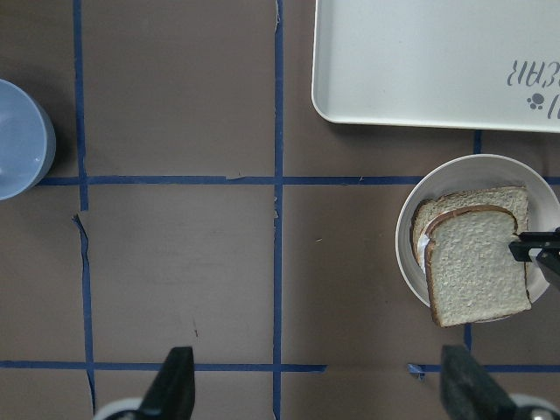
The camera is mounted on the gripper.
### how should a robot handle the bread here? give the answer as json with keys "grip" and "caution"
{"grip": "pinch it lightly near an edge", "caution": "don't squeeze hard, it's soft and can squash or tear"}

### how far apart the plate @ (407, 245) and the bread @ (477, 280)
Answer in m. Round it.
0.09

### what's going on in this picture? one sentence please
a black gripper is holding a slice of bread over another slice on a round white dish, on a brown surface marked with blue tape lines, with a white tray and a light blue round dish nearby.

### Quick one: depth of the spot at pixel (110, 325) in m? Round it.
0.52

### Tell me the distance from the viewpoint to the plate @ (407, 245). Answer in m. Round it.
0.50

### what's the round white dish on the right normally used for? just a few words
holding or serving food

